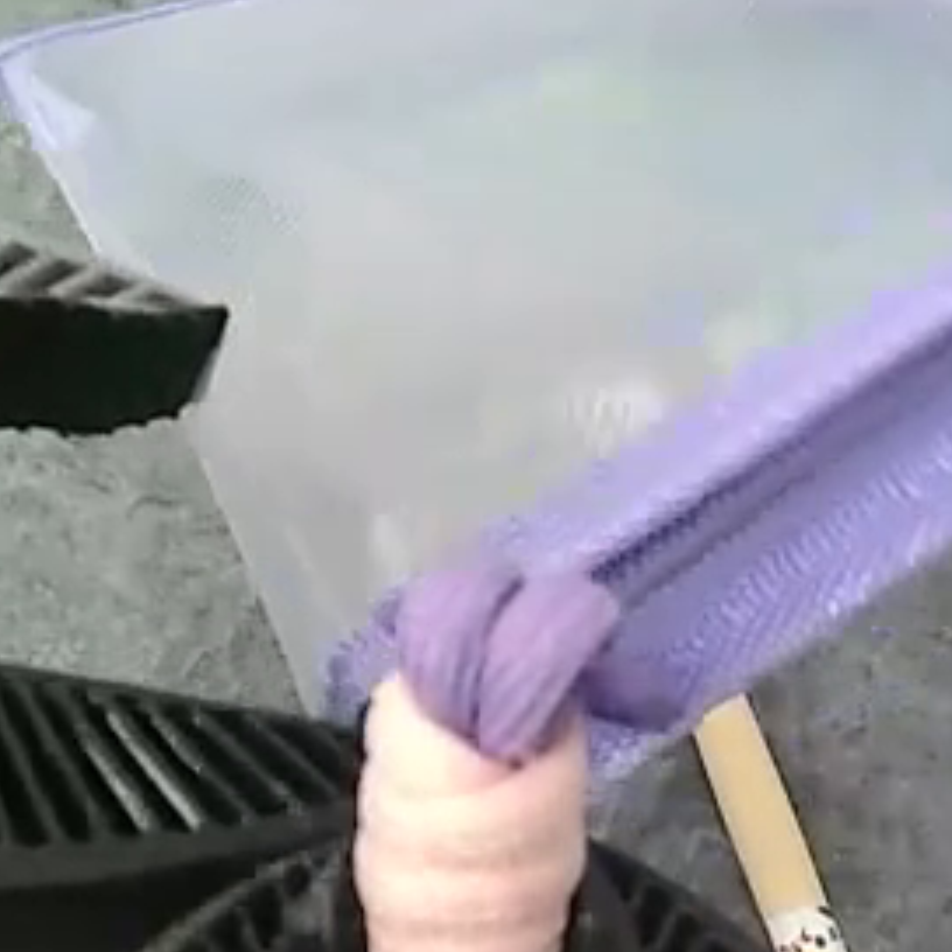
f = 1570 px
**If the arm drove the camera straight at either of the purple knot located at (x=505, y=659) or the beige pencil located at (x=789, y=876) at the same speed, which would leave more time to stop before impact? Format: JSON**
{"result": "the beige pencil"}

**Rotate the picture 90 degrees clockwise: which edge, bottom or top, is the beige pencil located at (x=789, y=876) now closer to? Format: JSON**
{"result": "bottom"}

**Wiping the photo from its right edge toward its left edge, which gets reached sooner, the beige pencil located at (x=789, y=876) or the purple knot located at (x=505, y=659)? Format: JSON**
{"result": "the beige pencil"}

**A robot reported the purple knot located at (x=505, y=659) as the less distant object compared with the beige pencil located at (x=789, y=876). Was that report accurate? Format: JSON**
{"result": "yes"}

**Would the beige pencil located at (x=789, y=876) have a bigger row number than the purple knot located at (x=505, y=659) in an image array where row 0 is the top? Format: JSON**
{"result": "yes"}

